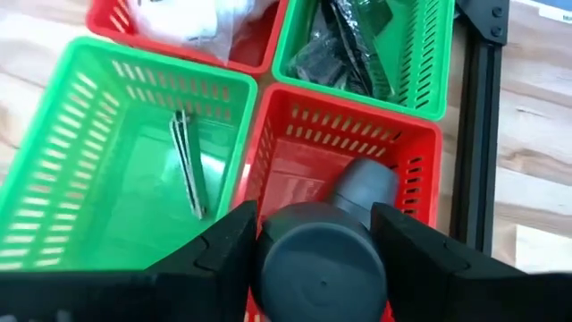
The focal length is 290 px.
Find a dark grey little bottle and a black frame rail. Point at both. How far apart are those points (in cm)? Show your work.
Dark grey little bottle: at (323, 263), depth ≈ 7.4 cm
Black frame rail: at (472, 134), depth ≈ 23.0 cm
Gap across the image ≈ 14.7 cm
Depth gap = 23.0 − 7.4 = 15.6 cm
Total distance = √(gap across the image² + depth gap²) = √(14.7² + 15.6²) = 21.4 cm
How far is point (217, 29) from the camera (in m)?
0.175
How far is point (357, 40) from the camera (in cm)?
22.0
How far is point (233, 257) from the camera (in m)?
0.070
